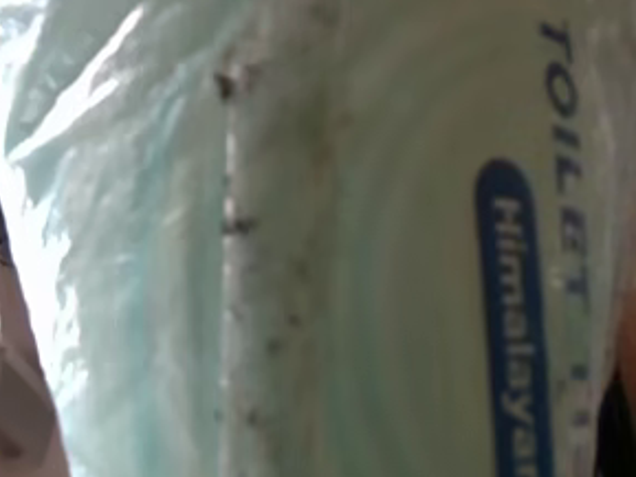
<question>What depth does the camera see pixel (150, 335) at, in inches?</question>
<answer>Pixel (150, 335) sits about 2.5 in away.</answer>
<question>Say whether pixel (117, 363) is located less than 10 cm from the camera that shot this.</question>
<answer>Yes.</answer>
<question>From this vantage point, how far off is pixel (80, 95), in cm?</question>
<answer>About 6.7 cm.</answer>
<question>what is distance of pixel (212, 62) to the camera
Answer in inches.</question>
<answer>About 2.4 in.</answer>
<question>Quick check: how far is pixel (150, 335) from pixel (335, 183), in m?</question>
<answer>Looks like 0.021 m.</answer>
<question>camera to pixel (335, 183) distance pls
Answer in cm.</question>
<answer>It's 6.2 cm away.</answer>
